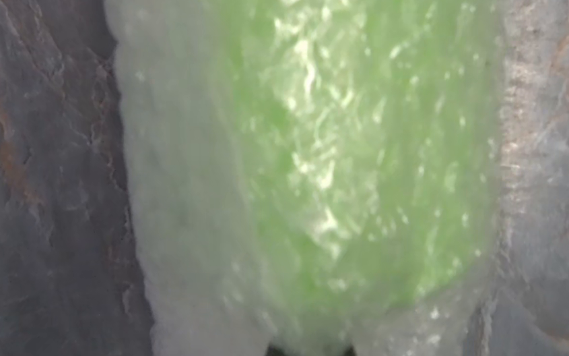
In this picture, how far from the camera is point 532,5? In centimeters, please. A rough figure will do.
Its depth is about 14 centimeters.
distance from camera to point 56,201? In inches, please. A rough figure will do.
Looks like 7 inches.
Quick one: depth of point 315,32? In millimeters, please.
I'd say 60 millimeters.
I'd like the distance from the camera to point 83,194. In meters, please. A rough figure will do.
I'd estimate 0.18 meters.
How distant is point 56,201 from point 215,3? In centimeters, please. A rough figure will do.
Looks like 15 centimeters.
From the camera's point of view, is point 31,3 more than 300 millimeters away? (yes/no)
No
